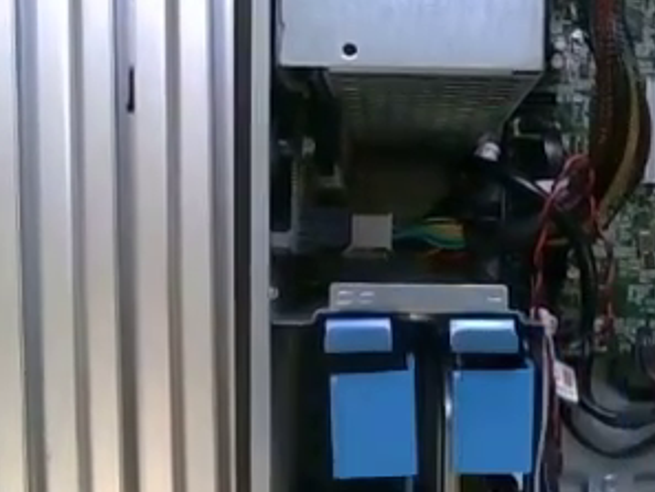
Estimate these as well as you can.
[INFO] point (424, 338) depth from viewpoint: 8.7 inches
[INFO] camera range to point (7, 51): 15.0 inches
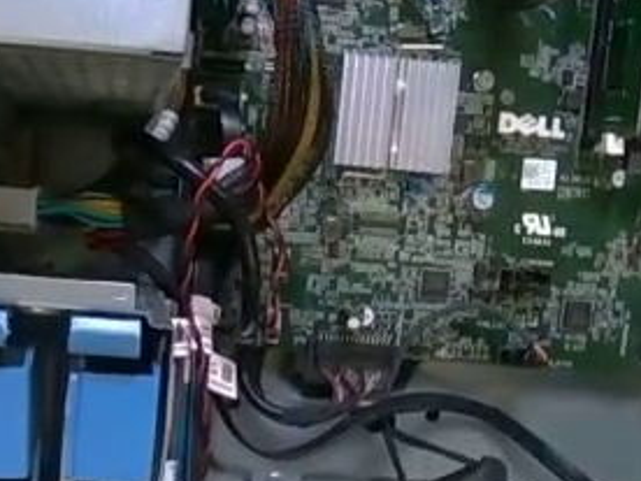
[INFO] point (630, 200) depth from viewpoint: 15.1 inches
[INFO] camera range to point (458, 435): 15.1 inches
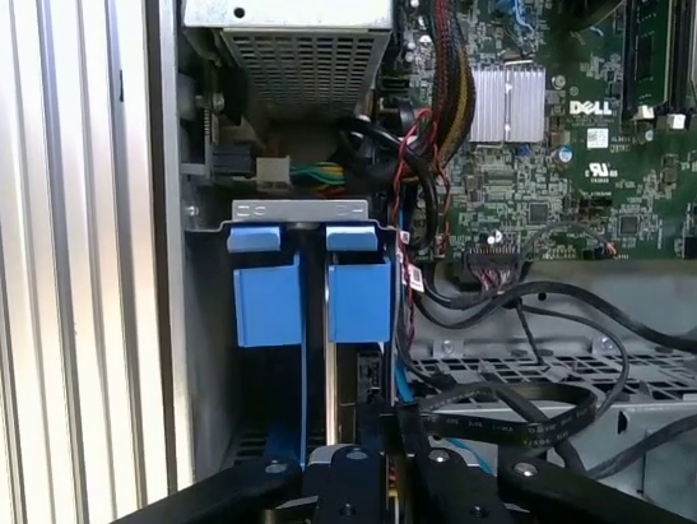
[INFO] the grey power supply box at (303, 28) depth from viewpoint: 6.0 inches
[INFO] camera range to point (269, 423): 10.5 inches
